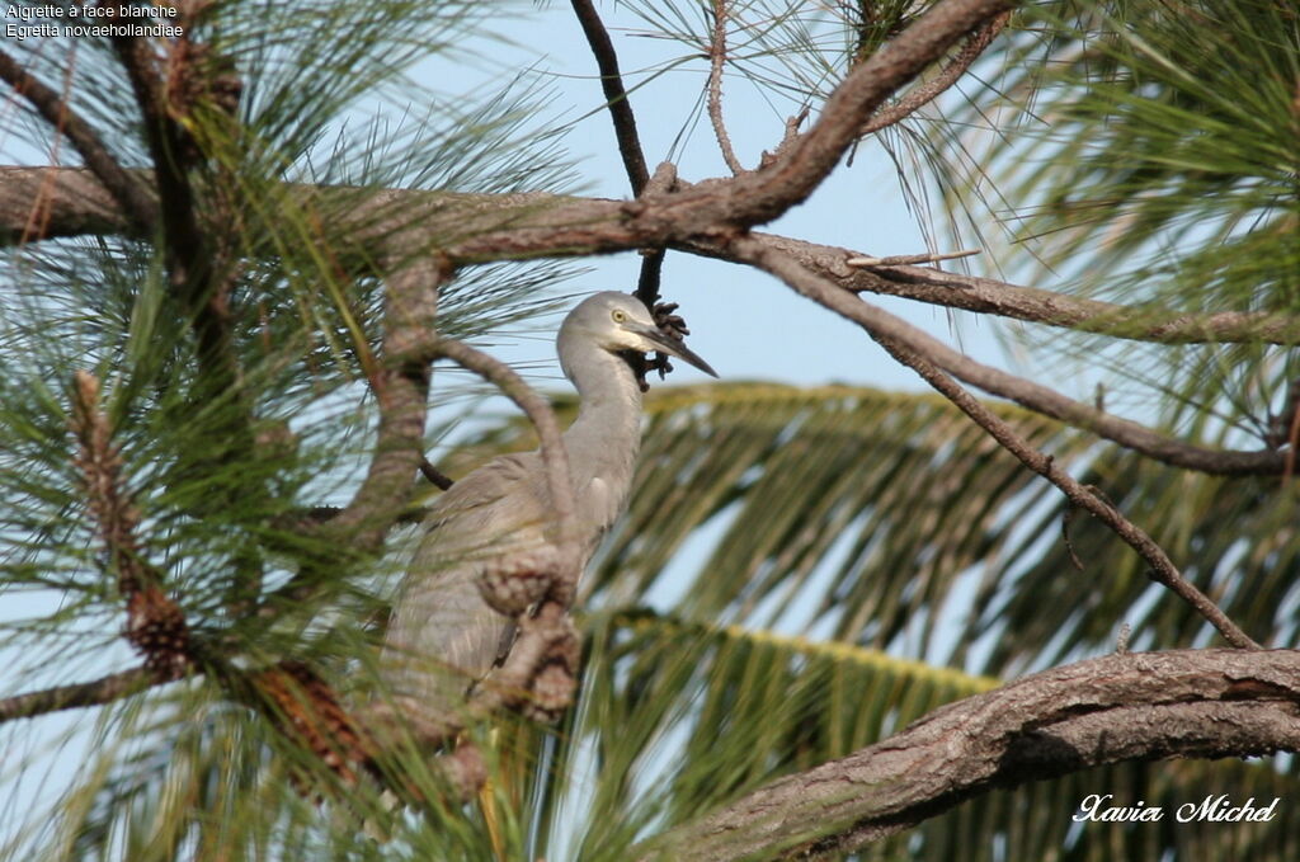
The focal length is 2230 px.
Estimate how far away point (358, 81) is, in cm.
146.0
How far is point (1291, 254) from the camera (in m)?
1.444
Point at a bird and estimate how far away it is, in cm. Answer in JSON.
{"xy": [521, 514], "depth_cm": 212.1}
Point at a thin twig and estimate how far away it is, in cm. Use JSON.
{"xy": [987, 422], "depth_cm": 177.6}
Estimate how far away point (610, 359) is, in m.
2.193
